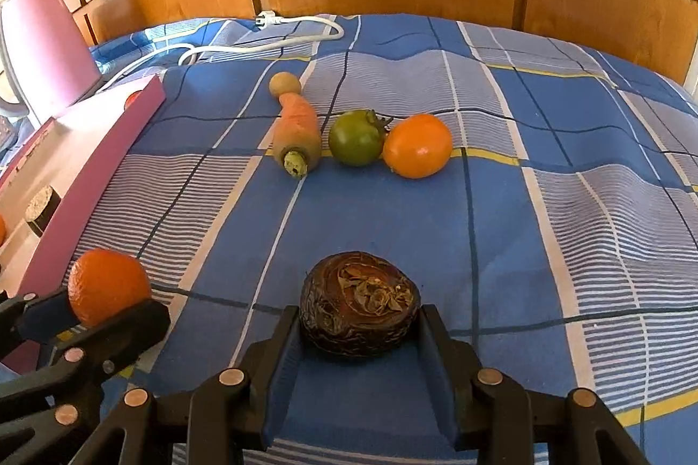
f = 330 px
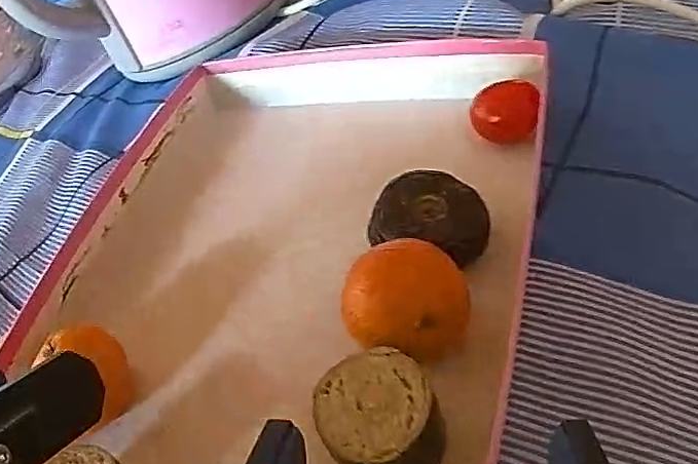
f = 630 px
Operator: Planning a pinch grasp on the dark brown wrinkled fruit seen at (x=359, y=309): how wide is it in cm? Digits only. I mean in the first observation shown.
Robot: 4
